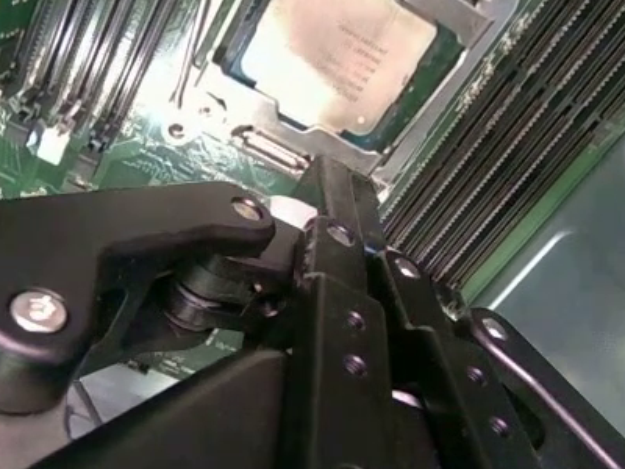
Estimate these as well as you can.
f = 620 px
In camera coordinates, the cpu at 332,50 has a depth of 0.170m.
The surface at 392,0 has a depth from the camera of 0.163m.
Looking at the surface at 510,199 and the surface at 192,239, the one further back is the surface at 510,199.
